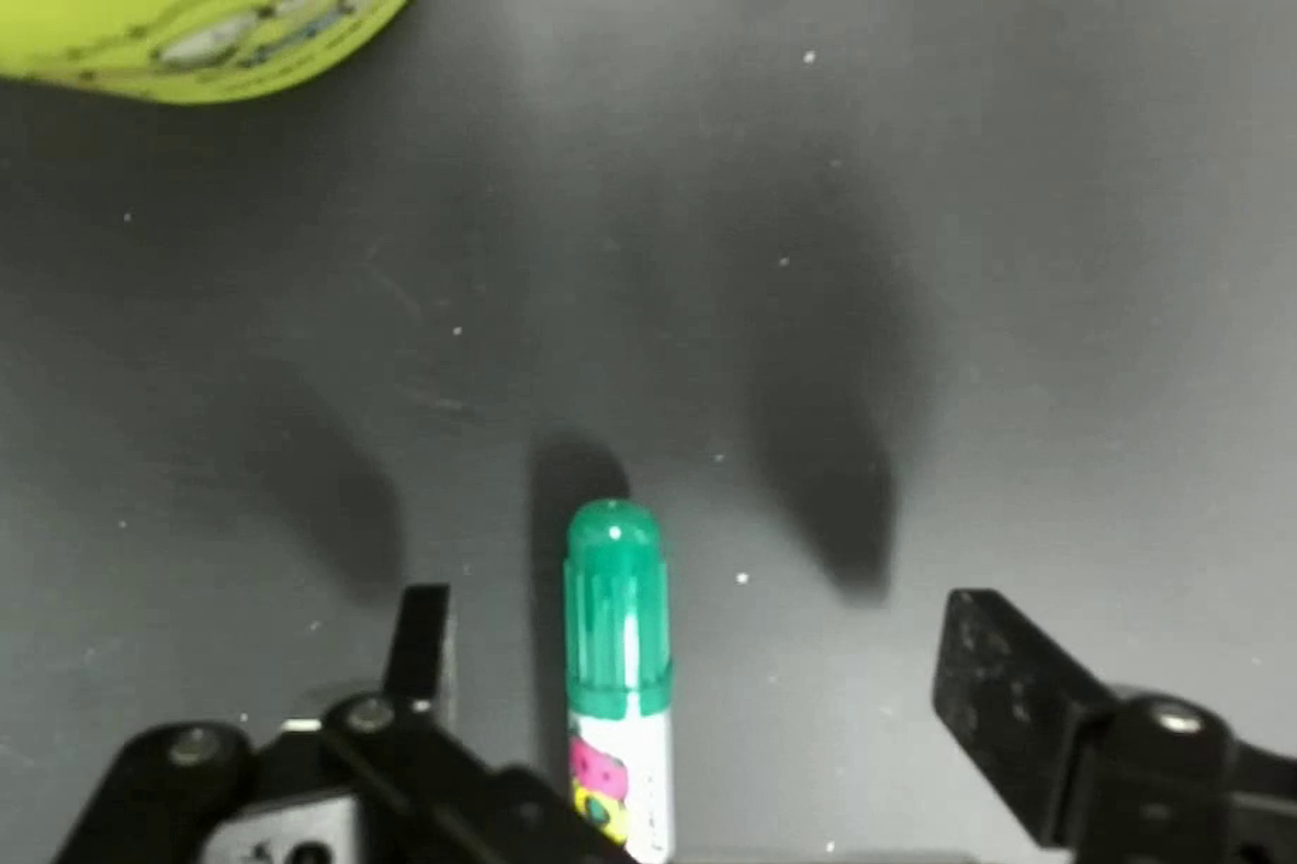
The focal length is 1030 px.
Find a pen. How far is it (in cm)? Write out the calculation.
Location: (616, 622)
Edge pixels: (566, 684), (671, 681)
Span in pixels = √((671 − 566)² + (684 − 681)²) = 105 px
True span ≈ 1.7 cm
Distance from the camera = focal length × true span / span in pixels = 1030 × 1.7 / 105 = 16.7 cm
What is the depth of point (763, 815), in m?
0.19
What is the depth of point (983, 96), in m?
0.15
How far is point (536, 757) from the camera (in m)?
0.19
